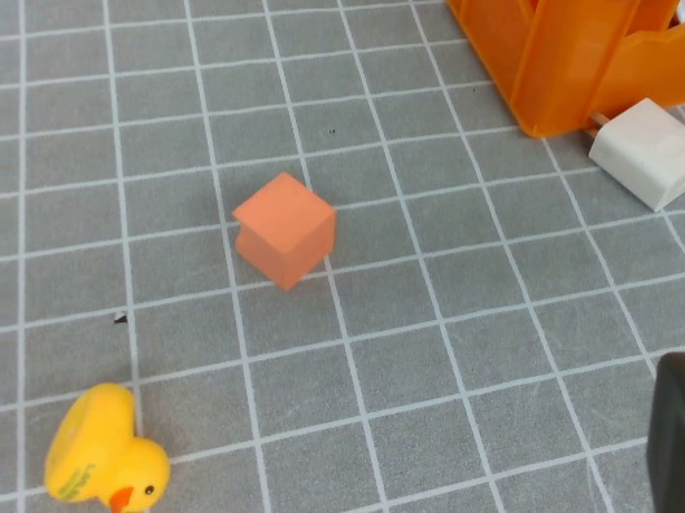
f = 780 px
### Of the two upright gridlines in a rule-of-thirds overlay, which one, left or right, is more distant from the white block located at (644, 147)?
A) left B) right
A)

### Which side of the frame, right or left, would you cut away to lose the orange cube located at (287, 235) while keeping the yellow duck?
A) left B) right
B)

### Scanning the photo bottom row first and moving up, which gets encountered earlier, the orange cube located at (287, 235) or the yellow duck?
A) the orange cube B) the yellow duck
B)

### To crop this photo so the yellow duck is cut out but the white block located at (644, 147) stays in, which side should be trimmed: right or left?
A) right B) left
B)

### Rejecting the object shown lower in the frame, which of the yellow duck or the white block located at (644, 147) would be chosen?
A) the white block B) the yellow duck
A)

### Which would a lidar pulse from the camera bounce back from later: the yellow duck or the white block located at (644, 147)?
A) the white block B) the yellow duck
A)

